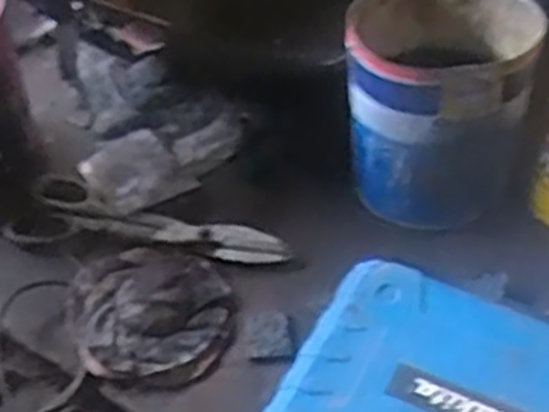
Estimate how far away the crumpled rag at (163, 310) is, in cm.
86.0
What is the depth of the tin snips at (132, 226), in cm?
91.8
